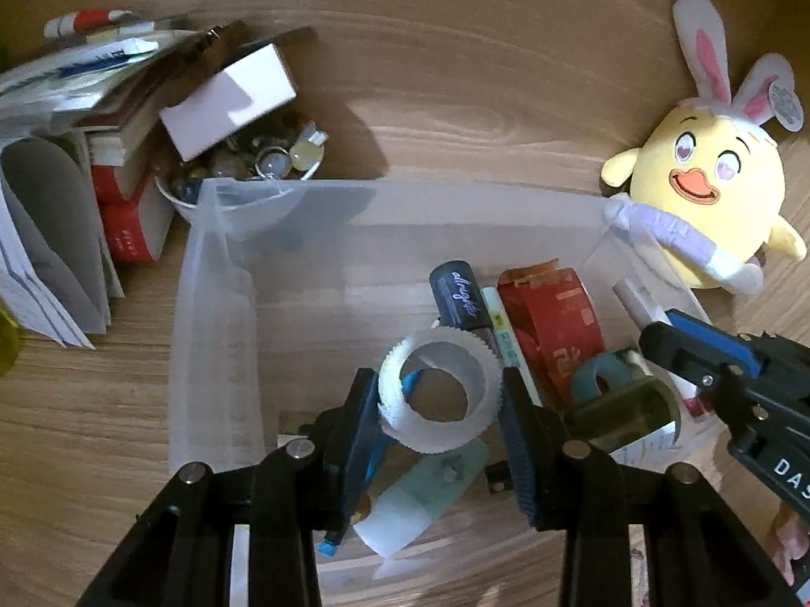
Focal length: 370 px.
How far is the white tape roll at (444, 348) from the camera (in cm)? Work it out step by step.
True size ≈ 4.0 cm
Edges: (440, 326), (440, 453)
Size in the image = 453 − 326 = 127 px
Distance from the camera = focal length × true size ÷ size in the image = 370 × 4.0 ÷ 127 = 11.7 cm
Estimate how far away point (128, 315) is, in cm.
16.2
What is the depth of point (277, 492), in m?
0.061
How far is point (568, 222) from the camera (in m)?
0.232
